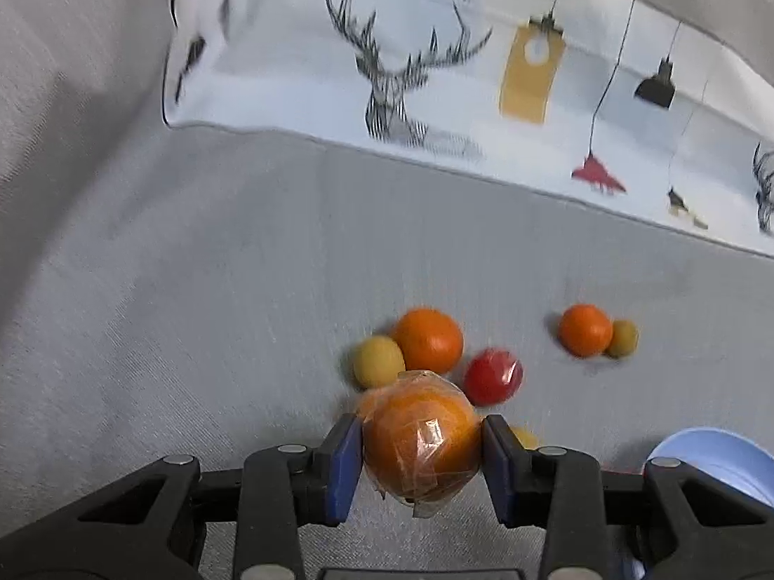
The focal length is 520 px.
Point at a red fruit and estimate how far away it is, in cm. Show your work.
Position in the image: (492, 378)
Opposite edges: (473, 359), (510, 397)
Size in pixels = sqrt((510 - 473)^2 + (397 - 359)^2) = 53 px
Physical size: about 2.9 cm
Depth = focal length * physical size / size in pixels = 520 * 2.9 / 53 = 28.5 cm
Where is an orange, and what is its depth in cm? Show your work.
Position in the image: (430, 340)
Opposite edges: (392, 336), (462, 344)
Size in pixels = sqrt((462 - 392)^2 + (344 - 336)^2) = 70 px
Physical size: about 3.8 cm
Depth = focal length * physical size / size in pixels = 520 * 3.8 / 70 = 28.2 cm
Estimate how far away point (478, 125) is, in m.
0.544
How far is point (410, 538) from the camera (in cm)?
21.0
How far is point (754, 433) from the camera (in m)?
0.348
